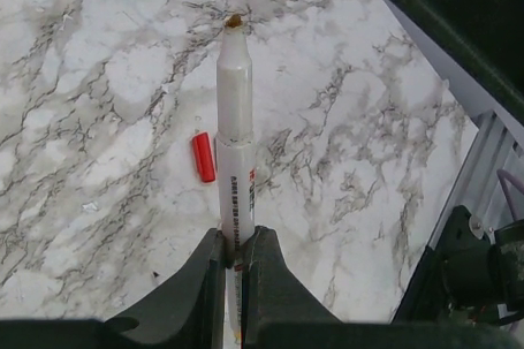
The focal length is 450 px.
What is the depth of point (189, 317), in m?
0.08
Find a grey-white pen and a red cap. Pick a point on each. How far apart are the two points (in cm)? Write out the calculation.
Grey-white pen: pixel (235, 121), depth ≈ 10.8 cm
Red cap: pixel (202, 158), depth ≈ 37.0 cm
Offset across the image ≈ 4.3 cm
Depth offset = 37.0 - 10.8 = 26.2 cm
Distance = √(offset across the image² + depth offset²) = √(4.3² + 26.2²) = 26.6 cm
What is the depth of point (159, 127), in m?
0.36
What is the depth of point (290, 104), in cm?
45.7
